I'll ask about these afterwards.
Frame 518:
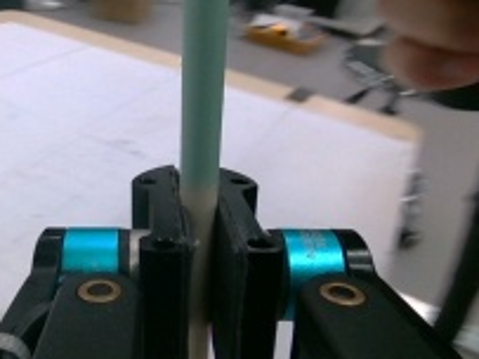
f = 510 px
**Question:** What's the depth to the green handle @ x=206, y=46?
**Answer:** 0.079 meters

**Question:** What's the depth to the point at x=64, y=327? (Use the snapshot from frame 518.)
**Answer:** 0.061 meters

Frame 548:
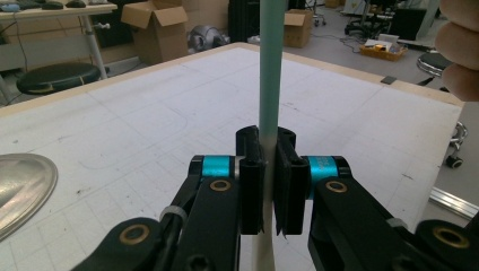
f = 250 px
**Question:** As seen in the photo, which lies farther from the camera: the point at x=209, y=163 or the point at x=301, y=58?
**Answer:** the point at x=301, y=58

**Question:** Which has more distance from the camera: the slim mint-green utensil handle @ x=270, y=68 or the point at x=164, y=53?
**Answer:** the point at x=164, y=53

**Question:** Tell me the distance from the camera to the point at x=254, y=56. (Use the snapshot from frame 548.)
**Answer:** 0.605 meters

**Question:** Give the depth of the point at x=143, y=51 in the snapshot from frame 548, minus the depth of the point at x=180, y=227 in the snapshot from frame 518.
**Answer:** 2.257 meters

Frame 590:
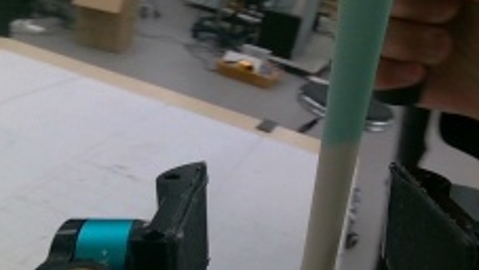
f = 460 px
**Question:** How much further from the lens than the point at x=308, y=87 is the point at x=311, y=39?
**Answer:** 2.343 meters

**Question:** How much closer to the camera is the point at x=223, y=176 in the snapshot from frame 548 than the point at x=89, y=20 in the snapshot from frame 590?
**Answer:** 2.819 meters

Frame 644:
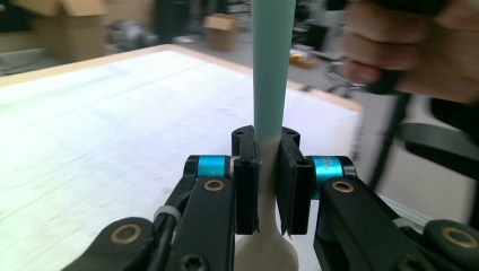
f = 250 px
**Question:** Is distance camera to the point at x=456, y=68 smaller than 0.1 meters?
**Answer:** nope

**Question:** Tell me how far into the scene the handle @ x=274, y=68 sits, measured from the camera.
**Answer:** 0.065 meters

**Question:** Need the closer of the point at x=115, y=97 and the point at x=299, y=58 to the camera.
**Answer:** the point at x=115, y=97

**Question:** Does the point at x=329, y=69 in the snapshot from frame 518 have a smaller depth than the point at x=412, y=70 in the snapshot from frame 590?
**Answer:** nope

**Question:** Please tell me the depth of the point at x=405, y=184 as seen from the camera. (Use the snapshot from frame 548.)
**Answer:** 0.254 meters

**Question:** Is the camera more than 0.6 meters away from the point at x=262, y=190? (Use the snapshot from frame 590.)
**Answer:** nope

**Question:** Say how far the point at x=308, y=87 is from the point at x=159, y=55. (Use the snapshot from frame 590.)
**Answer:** 1.782 meters

